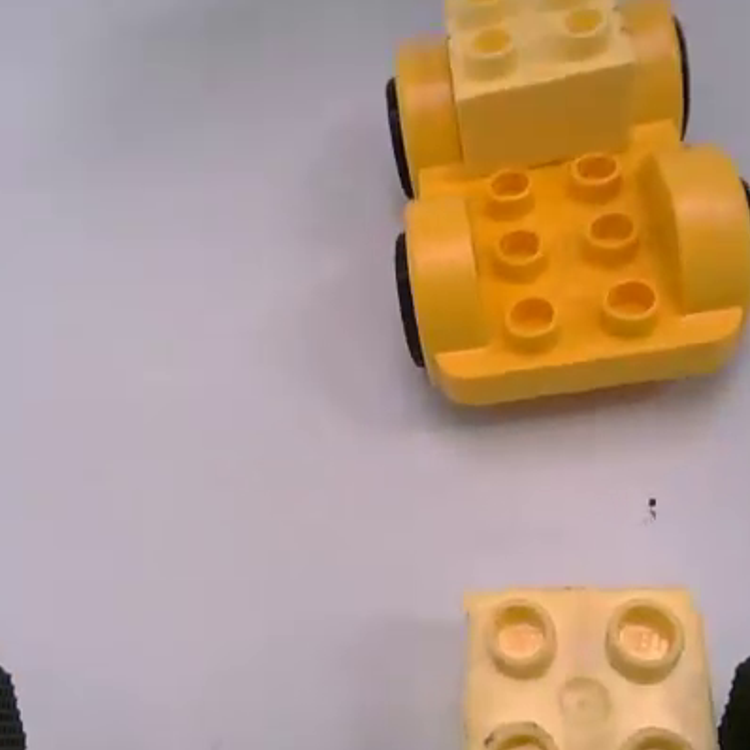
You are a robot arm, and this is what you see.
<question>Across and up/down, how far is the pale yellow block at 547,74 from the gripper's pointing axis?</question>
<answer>Right: 0.031 m; up: 0.073 m.</answer>
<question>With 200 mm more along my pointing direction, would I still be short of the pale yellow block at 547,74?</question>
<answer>No.</answer>
